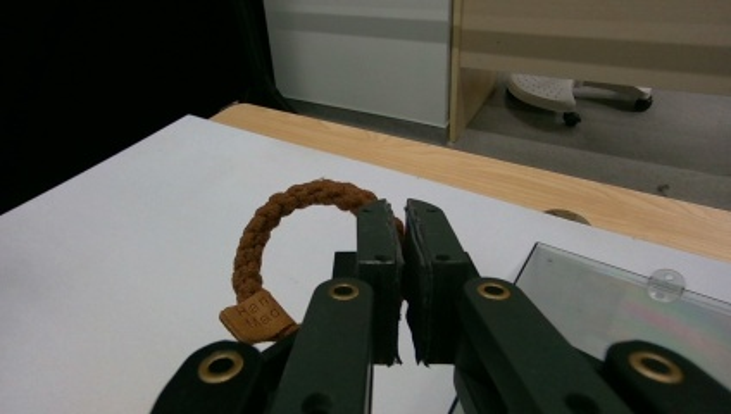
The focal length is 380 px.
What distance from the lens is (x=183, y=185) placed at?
441mm

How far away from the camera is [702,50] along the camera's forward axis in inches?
39.44

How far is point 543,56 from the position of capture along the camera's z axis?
1.209 meters

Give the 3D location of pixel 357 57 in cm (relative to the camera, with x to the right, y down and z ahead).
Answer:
(-2.9, -60.9, 153.2)

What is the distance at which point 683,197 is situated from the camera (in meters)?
1.192

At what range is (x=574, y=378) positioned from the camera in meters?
0.048

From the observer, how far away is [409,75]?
57.66 inches

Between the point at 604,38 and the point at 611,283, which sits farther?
the point at 604,38

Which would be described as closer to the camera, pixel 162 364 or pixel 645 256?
pixel 162 364

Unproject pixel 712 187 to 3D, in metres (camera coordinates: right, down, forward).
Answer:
(1.132, -0.063, 1.210)

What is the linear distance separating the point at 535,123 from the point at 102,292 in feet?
5.494

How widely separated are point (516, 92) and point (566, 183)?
1.466 meters

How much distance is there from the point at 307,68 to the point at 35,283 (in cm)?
151.9

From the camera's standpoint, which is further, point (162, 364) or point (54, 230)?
point (54, 230)

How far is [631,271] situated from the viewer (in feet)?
0.927

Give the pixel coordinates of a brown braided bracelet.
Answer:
(274, 228)

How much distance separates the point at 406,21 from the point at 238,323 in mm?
1450

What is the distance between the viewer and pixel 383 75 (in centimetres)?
152.1
